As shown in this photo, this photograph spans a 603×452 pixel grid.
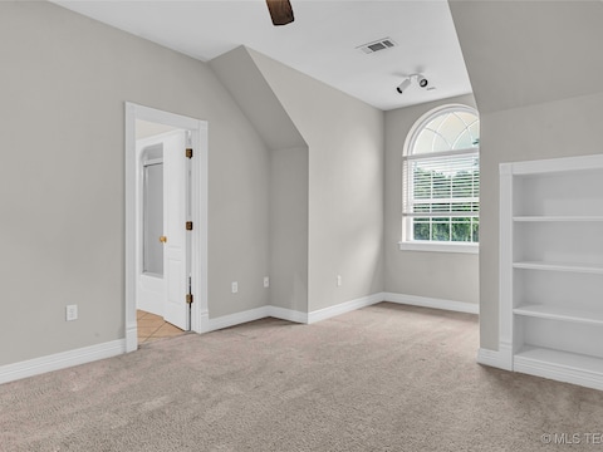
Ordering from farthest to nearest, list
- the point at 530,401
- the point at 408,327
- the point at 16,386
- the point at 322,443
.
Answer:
the point at 408,327 > the point at 16,386 > the point at 530,401 > the point at 322,443

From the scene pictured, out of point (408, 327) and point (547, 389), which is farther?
point (408, 327)

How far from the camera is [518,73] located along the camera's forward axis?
2684 millimetres

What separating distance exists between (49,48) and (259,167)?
2141mm

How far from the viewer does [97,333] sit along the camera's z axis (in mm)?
3355

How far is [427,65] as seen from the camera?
396cm

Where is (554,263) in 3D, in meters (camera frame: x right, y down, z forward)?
(1.94, 0.28, 2.93)

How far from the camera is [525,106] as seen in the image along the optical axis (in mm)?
2834

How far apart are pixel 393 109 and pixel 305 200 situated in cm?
212

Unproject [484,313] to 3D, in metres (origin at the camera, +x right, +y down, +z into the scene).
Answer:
(1.45, 0.69, 3.06)

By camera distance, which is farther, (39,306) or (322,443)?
(39,306)

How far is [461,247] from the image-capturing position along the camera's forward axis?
4909mm

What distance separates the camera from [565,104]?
2.68 m

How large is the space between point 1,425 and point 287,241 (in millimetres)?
2864

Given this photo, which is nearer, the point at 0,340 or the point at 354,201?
the point at 0,340

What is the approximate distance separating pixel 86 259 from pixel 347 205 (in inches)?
113

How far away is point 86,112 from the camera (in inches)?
130

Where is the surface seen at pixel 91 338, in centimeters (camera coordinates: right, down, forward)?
(-166, 89, 332)

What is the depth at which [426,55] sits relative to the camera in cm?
373

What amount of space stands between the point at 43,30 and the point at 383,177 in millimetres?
4042

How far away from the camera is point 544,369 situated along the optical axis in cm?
274

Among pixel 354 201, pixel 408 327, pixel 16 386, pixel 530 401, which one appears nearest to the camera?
pixel 530 401

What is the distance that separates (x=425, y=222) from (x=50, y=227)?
419 centimetres
